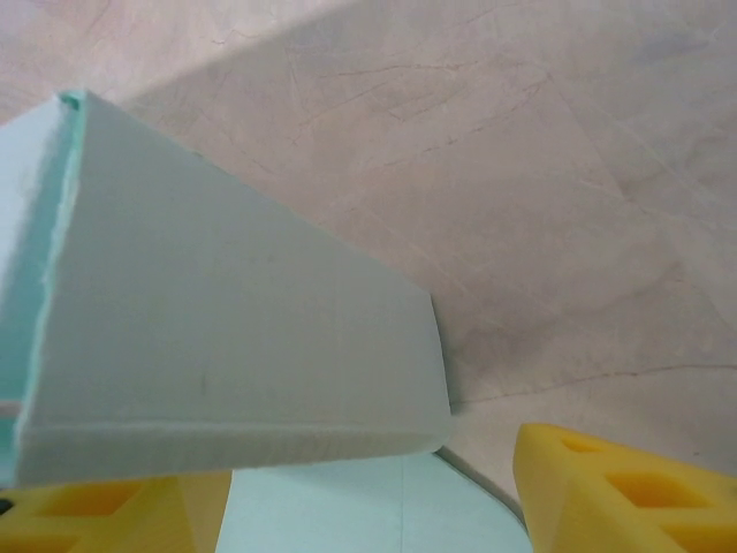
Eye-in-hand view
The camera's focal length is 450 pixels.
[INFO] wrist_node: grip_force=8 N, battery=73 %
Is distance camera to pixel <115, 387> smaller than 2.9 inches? Yes.
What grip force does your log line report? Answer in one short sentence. The log line reports a grip force of 8 N.
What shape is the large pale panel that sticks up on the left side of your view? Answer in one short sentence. It is a flat, roughly rectangular panel.
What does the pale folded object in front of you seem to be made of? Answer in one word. Cardboard
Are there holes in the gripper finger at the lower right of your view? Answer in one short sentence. Yes, the finger at the lower right has holes in it.
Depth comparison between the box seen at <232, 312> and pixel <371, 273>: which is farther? Pixel <371, 273>, it's more distant.
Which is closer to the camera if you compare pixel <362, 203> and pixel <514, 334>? Pixel <514, 334> is closer.
